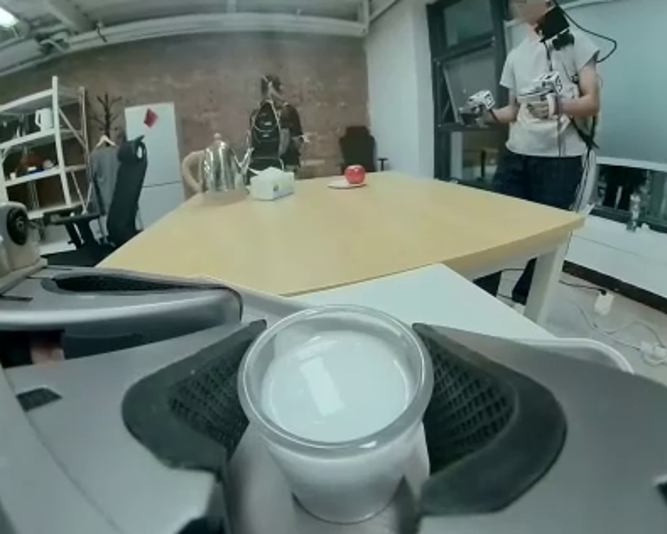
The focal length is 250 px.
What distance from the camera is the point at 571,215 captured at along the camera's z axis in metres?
0.439

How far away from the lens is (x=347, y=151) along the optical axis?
3.102 m

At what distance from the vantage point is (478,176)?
2.323m

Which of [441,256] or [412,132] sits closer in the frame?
[441,256]

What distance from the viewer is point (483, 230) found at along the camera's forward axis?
423 millimetres

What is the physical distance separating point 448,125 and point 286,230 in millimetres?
2680

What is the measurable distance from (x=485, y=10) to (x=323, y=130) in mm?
2383

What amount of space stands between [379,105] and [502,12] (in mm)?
1867

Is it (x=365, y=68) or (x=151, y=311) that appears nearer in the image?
(x=151, y=311)

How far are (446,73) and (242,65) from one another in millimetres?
2456

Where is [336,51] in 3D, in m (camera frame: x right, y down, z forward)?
(0.031, -2.835, 2.620)

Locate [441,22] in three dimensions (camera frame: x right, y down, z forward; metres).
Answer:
(1.216, -2.598, 1.838)

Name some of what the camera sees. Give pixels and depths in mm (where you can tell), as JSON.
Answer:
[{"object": "wooden table", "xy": [341, 222], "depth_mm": 530}, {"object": "person", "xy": [542, 114]}, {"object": "small white cup", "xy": [336, 406]}]

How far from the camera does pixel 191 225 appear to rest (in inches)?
22.57

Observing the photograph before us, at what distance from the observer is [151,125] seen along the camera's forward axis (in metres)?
1.933

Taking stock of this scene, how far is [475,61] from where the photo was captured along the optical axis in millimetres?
1739

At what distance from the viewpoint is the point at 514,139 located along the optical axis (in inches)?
34.20

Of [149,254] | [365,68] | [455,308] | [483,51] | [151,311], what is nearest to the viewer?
[151,311]
